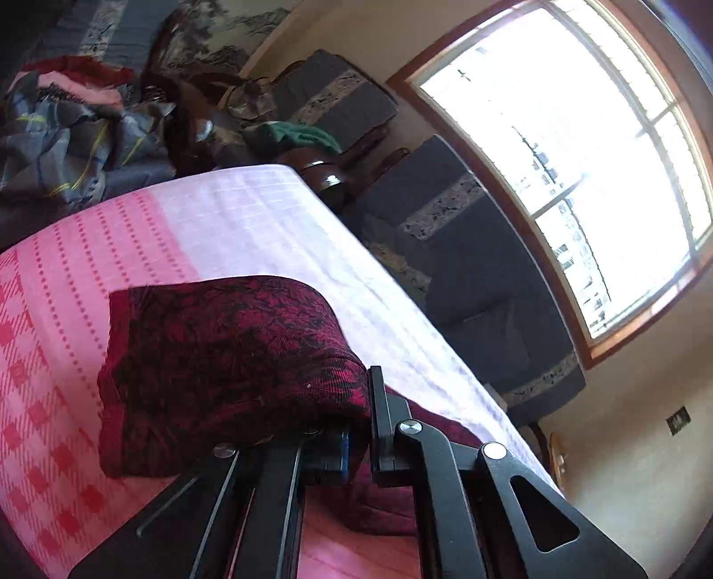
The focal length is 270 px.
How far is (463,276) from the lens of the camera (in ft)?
3.647

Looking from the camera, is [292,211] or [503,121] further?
[503,121]

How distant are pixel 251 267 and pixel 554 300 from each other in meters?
1.284

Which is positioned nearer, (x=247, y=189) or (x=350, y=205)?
(x=247, y=189)

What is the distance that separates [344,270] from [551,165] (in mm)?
1463

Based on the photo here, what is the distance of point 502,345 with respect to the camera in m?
1.064

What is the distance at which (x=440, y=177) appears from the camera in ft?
3.413

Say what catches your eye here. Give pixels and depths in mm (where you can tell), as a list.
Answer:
- bright window (579, 133)
- dark sofa (481, 284): 1099 mm

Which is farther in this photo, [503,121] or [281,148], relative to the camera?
[503,121]

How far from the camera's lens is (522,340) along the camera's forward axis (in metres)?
1.089

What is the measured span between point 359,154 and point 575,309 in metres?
1.349

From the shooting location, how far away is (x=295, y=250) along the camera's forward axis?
278 millimetres

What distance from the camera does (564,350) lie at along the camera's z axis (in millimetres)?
1048

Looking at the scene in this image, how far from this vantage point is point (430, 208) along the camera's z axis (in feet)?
3.548

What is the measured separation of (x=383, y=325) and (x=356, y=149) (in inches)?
39.74

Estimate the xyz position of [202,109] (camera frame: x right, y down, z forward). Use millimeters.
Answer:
(-396, -488, 496)

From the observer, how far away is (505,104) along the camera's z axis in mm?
1042

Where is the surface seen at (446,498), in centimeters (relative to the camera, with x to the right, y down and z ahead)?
(2.0, 4.5, 4.8)
